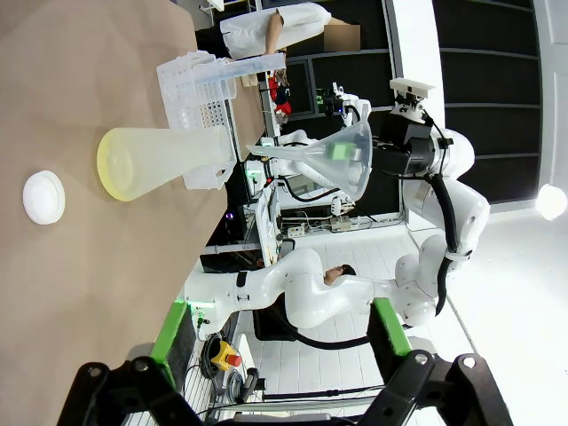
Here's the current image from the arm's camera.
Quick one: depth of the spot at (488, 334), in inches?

103.4

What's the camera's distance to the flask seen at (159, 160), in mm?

373

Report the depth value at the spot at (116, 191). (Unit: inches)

15.3

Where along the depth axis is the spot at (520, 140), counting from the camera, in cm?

412.2

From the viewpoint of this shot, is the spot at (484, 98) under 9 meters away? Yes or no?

yes

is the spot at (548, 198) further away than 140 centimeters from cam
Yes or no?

yes

